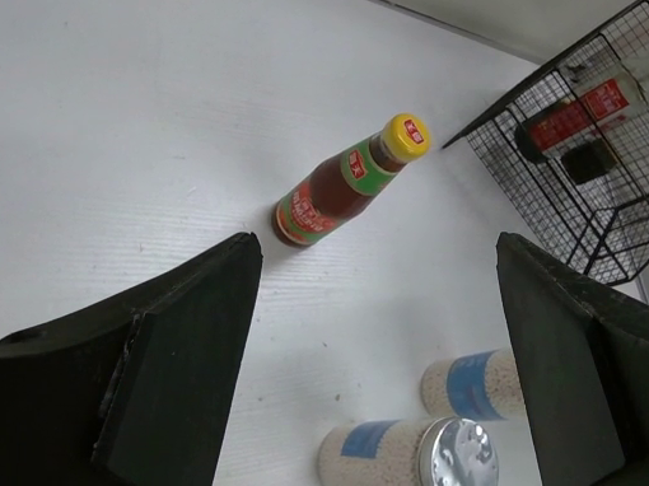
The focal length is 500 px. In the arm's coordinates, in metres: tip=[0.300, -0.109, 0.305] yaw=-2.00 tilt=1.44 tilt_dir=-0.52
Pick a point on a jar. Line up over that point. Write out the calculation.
Jar: pixel (448, 451)
Where the gripper would land: (157, 377)
Gap right in the image: about 0.156 m
Gap up in the image: about -0.048 m
Image right, in the arm's axes = (cos(yaw), sin(yaw)) = (cos(-2.00), sin(-2.00)) = (-0.416, -0.909)
Image up, in the arm's axes = (-sin(yaw), cos(yaw)) = (0.909, -0.416)
Move = gap right * image right + gap up * image up = 0.156 * (-0.416, -0.909) + (-0.048) * (0.909, -0.416) = (-0.109, -0.122) m
New position = tip + move = (0.300, -0.109) + (-0.109, -0.122) = (0.191, -0.231) m
Distance to move = sqrt((-0.109)^2 + (-0.122)^2) = 0.164 m
Lined up before the move (within 0.02 m)? 0.164 >= 0.02, so no
